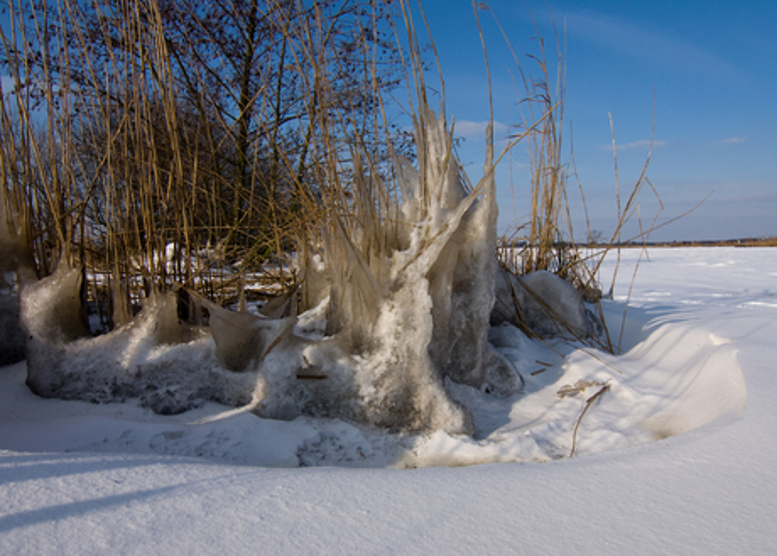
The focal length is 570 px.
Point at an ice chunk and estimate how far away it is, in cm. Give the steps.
Location: (541, 305)
Edges: (497, 289), (590, 323)
Apparent size = sqrt((590 - 497)^2 + (323 - 289)^2) = 99 px
Real size: about 47.0 cm
Distance from the camera = focal length * real size / apparent size = 570 * 47.0 / 99 = 270.6 cm
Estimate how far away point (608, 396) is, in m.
2.080
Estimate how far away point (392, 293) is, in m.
1.868
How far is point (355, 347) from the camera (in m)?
1.901
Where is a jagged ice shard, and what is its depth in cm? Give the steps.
Location: (364, 298)
Edges: (32, 389), (495, 271)
Apparent size = sqrt((495 - 32)^2 + (389 - 271)^2) = 478 px
Real size: about 163.3 cm
Distance from the camera = focal length * real size / apparent size = 570 * 163.3 / 478 = 194.7 cm
